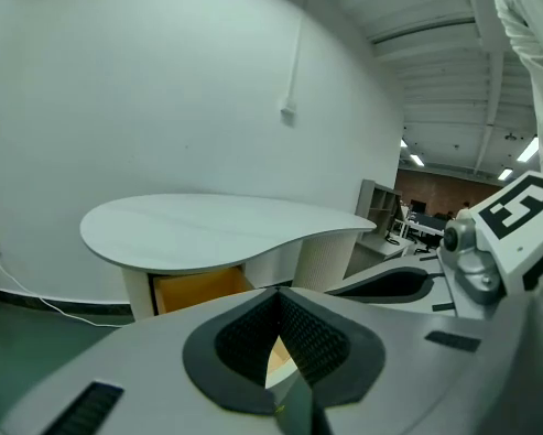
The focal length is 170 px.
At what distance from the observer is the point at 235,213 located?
22.20 inches

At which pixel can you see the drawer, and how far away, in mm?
[199, 286], 419 mm

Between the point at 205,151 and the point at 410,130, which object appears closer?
the point at 205,151

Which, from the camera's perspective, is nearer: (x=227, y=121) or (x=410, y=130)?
(x=227, y=121)

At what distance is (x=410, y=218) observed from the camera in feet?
10.476

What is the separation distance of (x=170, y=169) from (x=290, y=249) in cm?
91.6

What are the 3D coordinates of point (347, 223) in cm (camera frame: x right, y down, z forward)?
(34.6, 2.7, 71.8)

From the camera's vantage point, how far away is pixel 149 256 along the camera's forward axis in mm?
230

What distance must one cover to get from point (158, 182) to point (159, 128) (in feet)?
0.810

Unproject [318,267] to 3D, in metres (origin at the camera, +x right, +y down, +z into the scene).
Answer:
(0.249, 0.264, 0.847)

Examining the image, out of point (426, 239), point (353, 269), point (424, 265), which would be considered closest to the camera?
point (424, 265)

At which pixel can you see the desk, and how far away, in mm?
[218, 229], 398 mm

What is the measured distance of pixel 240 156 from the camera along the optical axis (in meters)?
0.836

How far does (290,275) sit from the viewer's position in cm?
129.6

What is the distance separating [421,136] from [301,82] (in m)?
3.715

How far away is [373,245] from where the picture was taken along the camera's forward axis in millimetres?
1452

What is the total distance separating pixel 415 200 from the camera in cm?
446.7

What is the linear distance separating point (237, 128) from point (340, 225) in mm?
687

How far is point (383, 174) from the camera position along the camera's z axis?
167.2 centimetres
